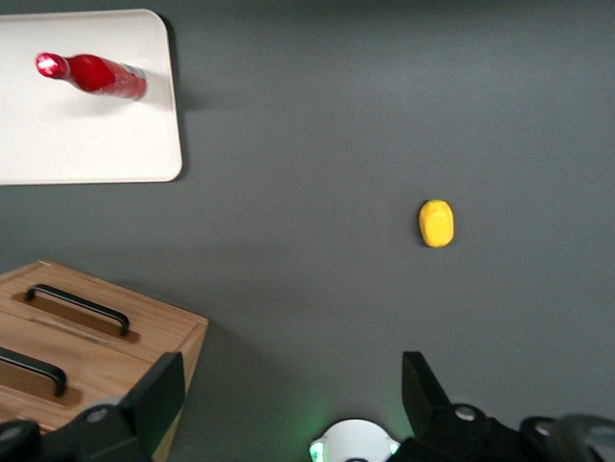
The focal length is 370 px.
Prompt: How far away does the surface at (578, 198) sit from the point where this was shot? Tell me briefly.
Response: Its depth is about 23.9 inches.

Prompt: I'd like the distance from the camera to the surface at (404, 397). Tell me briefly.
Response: Roughly 5.3 inches from the viewpoint.

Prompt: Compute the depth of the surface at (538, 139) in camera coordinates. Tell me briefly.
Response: 23.1 inches or so.

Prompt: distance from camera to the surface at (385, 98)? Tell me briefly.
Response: It's about 23.0 inches away.

